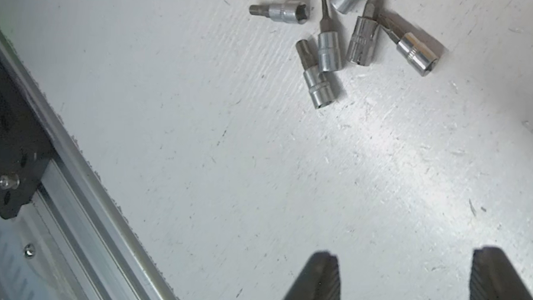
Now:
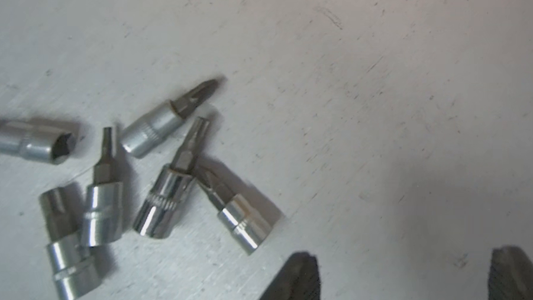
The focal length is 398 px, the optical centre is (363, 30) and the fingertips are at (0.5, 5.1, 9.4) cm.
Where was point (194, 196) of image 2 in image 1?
[380, 35]
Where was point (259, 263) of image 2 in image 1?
[433, 87]
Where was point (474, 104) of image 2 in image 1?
out of view
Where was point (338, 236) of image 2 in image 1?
[494, 64]
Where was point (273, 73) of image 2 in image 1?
out of view
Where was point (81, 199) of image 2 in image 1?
[316, 44]
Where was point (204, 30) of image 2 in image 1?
out of view
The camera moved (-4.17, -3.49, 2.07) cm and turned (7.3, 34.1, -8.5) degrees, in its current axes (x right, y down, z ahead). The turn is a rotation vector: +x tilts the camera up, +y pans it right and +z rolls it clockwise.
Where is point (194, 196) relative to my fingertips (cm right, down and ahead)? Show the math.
Same point in image 1: (380, 35)
Lens distortion: small, but non-square pixels can throw off triangulation
Depth ≈ 14.0 cm
Right of the camera ≈ -6.0 cm
Down from the camera ≈ 5.5 cm
Offset = (right, down, depth) - fingertips = (-6.0, 5.5, 14.0) - (0.5, 5.1, 9.4) = (-6.5, 0.4, 4.6) cm
If I closed now, would that point be between the fingertips? no
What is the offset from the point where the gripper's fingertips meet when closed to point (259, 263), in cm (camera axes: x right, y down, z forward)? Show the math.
Same point in image 1: (433, 87)
Lens distortion: small, but non-square pixels can throw off triangulation
Depth ≈ 14.0 cm
Right of the camera ≈ -3.7 cm
Down from the camera ≈ 7.7 cm
Offset = (right, down, depth) - fingertips = (-3.7, 7.7, 14.0) - (0.5, 5.1, 9.4) = (-4.2, 2.6, 4.6) cm
If I closed now, would that point be between the fingertips? no
